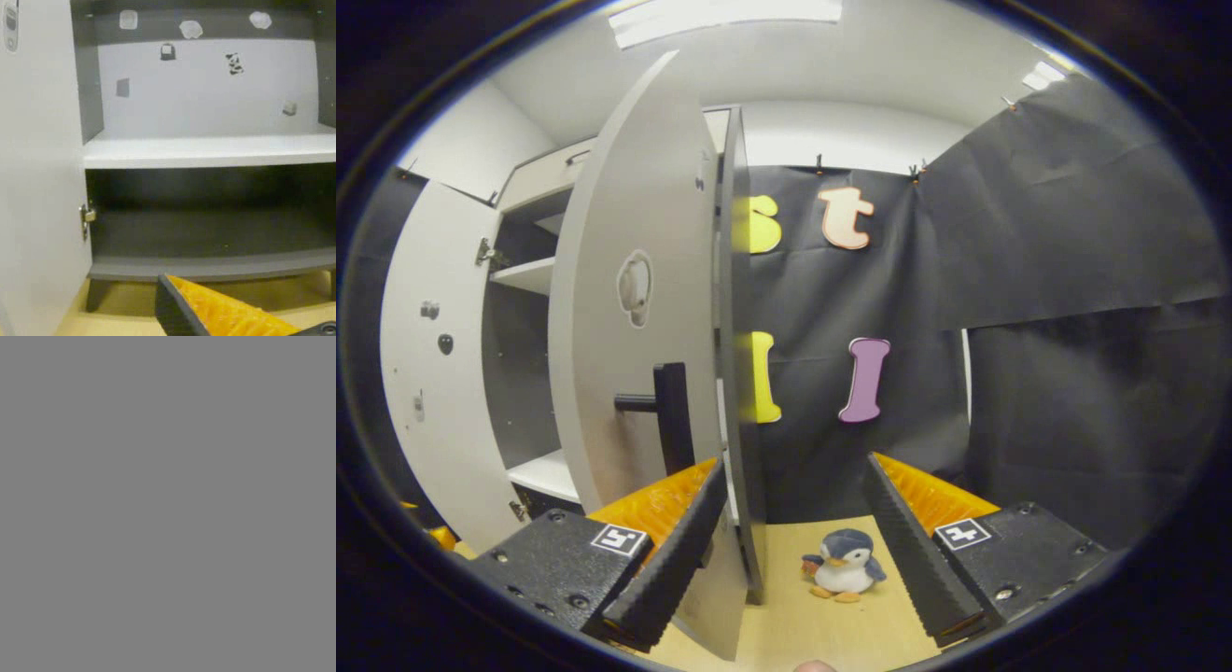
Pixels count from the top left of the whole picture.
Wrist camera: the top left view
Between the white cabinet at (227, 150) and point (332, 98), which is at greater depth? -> Between point (332, 98) and the white cabinet at (227, 150), the one that lies farther from the camera is point (332, 98).
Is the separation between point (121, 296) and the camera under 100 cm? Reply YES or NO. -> YES.
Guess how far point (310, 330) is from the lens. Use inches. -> The camera sees point (310, 330) at a depth of 3.4 in.
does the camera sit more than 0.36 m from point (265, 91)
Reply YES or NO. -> YES.
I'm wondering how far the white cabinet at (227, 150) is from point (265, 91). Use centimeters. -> The distance separating point (265, 91) and the white cabinet at (227, 150) is roughly 29.6 cm.
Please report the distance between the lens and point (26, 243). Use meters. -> In camera coordinates, point (26, 243) has a depth of 0.244 m.
